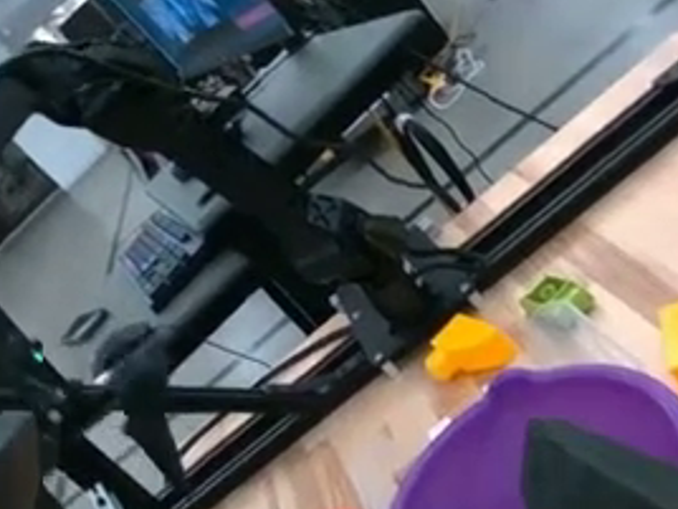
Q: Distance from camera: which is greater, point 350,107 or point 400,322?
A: point 350,107
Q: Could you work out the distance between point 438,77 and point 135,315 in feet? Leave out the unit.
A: 10.4
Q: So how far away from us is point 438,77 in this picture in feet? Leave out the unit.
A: 13.9
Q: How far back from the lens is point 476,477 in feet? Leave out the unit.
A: 1.6
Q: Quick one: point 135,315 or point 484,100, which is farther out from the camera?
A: point 484,100
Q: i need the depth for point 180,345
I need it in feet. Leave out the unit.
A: 4.0
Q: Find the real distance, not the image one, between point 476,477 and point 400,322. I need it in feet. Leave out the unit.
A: 1.2
